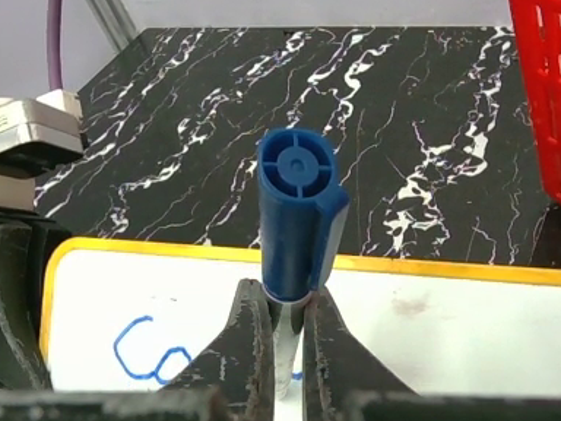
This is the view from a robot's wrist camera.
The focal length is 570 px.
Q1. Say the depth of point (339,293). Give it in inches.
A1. approx. 9 inches

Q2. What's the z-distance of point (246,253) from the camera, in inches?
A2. approx. 10 inches

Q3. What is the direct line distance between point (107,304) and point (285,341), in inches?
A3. approx. 6 inches

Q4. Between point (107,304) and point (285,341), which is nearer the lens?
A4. point (285,341)

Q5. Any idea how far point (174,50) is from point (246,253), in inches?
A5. approx. 23 inches

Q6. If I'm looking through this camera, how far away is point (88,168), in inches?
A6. approx. 24 inches

